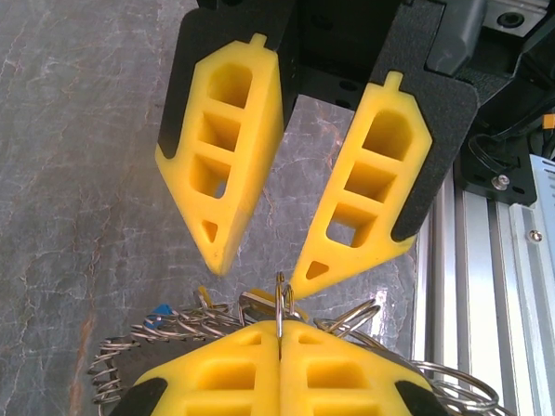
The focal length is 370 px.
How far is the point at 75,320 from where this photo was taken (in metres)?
0.207

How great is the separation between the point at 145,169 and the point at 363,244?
0.216 metres

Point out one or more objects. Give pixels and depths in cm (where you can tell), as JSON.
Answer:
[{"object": "small silvery split ring", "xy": [280, 301]}, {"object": "aluminium base rail", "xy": [475, 259], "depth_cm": 27.8}]

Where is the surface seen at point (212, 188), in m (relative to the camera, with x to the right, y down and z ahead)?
(-0.021, -0.006, 0.116)

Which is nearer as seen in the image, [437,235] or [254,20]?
[254,20]

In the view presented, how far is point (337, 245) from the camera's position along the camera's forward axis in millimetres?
95

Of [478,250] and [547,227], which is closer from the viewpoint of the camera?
[478,250]

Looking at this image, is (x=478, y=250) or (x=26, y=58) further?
(x=26, y=58)

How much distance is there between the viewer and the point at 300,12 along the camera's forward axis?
102 mm

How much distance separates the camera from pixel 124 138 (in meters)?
0.280

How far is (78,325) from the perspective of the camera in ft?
0.677

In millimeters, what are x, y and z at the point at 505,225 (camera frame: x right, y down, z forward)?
(188, 14, 301)

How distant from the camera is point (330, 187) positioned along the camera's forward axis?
0.303ft

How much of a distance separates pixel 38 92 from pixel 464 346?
0.369 meters

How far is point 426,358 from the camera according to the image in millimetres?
232

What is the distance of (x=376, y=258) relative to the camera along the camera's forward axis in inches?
3.73

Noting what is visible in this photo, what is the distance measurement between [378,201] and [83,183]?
22.8cm

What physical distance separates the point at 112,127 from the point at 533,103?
1.129ft
